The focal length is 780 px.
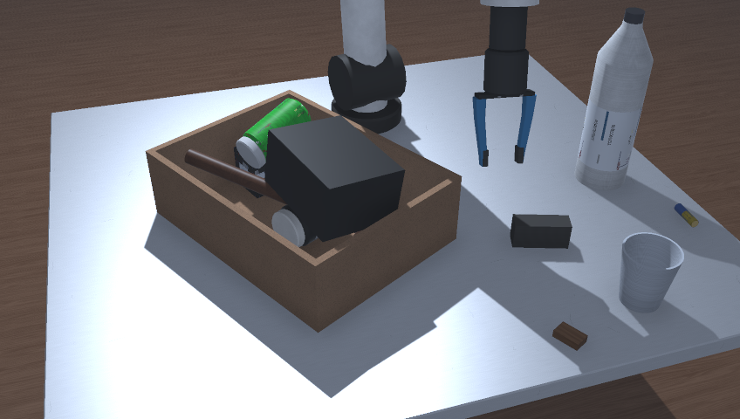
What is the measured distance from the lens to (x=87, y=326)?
108.6 centimetres

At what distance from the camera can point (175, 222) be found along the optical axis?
1268 millimetres

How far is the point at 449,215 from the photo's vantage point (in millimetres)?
1208

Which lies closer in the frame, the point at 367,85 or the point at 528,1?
the point at 528,1

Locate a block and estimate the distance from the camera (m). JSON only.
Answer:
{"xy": [540, 230], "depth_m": 1.217}

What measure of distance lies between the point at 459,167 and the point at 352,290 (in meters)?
0.425

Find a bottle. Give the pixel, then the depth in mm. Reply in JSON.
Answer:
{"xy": [614, 105], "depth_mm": 1274}

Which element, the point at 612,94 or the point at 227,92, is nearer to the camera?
the point at 612,94

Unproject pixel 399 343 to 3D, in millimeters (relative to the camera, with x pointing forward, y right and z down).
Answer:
(1065, 40, 183)

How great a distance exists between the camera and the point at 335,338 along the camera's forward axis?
107.2 centimetres

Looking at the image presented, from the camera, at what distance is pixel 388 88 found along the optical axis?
1492 millimetres

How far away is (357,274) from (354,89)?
48.2cm

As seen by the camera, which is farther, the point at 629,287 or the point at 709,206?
the point at 709,206

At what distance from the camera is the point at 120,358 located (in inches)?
40.91

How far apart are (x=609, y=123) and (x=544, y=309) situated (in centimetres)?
36.5

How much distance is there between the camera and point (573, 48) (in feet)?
12.234

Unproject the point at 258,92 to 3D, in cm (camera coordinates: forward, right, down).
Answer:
(165.9, -23.7, -25.0)

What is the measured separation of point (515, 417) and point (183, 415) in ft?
3.850

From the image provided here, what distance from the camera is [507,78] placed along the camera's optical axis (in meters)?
1.108
